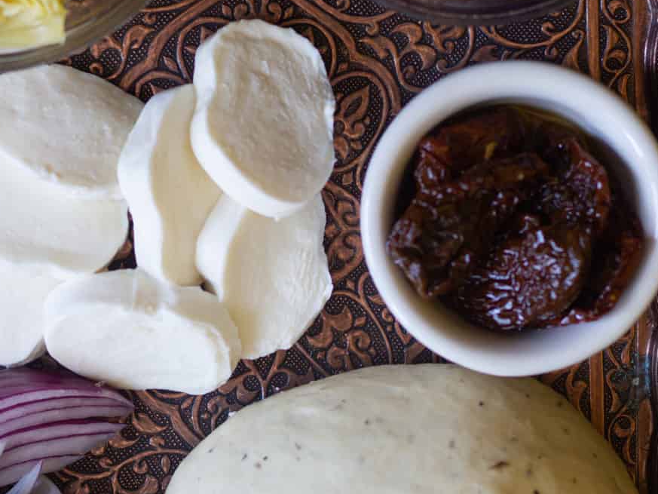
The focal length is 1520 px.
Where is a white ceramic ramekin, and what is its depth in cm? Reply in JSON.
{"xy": [607, 142], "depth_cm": 40.5}
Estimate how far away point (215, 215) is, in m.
0.430
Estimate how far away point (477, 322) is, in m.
0.409
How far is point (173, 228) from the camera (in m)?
0.421
